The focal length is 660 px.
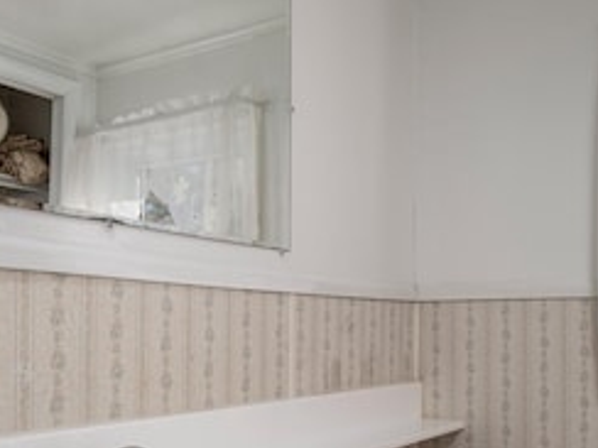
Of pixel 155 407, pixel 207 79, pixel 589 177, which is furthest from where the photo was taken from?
pixel 589 177

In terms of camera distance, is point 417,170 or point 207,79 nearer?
point 207,79

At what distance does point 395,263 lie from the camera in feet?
6.59

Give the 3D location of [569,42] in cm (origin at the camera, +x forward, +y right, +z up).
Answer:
(191, 78, 50)

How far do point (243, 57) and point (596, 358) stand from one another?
118 cm

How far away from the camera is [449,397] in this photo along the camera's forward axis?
6.42 ft

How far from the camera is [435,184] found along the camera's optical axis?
2.10 m

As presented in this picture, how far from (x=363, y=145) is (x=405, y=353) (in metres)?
0.64

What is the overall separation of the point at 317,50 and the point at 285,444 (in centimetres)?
100

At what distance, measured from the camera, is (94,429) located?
1.13 m

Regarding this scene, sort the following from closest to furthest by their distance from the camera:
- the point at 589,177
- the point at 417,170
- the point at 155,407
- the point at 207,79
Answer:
the point at 155,407
the point at 207,79
the point at 589,177
the point at 417,170

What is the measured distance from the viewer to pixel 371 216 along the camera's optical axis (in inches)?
75.8

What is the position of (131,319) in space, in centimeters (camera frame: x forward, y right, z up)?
(124, -30, -18)

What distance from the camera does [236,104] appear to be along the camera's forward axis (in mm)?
1524

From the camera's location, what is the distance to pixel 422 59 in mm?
2204

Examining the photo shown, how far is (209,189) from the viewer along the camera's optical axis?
141cm

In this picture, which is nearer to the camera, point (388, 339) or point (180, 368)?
point (180, 368)

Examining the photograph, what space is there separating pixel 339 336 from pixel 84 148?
0.82 metres

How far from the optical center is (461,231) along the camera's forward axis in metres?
2.02

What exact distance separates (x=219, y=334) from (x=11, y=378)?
1.45 feet

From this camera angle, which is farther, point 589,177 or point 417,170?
point 417,170

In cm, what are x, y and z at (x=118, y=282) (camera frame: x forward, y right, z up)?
(123, -32, -11)

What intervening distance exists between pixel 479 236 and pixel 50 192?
49.8 inches
